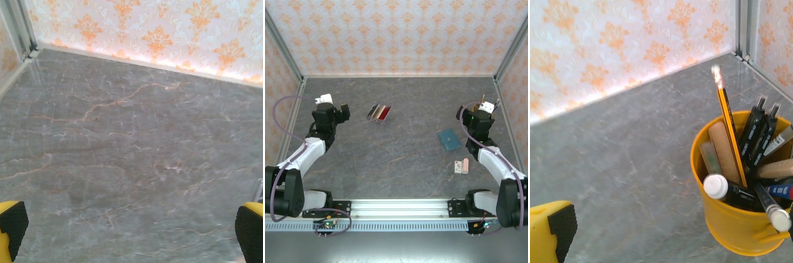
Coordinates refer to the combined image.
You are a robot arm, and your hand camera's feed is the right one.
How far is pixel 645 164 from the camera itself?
0.32 m

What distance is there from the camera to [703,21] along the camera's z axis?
447 mm

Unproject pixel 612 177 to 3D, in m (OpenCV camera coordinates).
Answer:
(-0.071, 0.067, 0.322)

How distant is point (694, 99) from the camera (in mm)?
395

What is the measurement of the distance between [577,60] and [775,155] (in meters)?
0.40

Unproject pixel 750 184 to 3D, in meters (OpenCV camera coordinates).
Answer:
(0.076, 0.045, 0.175)

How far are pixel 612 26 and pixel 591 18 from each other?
0.125 feet

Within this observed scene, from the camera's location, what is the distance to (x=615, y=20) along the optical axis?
0.41 metres

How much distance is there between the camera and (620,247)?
252 mm

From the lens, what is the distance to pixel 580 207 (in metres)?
0.30

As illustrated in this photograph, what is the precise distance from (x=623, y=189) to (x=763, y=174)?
0.20 m

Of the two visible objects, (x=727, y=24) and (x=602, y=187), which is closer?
(x=602, y=187)

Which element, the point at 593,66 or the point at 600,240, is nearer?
the point at 600,240

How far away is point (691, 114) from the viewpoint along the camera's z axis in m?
0.37

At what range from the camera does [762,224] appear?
0.14 meters

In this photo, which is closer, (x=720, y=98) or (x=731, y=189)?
(x=731, y=189)

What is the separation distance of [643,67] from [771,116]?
36.2cm
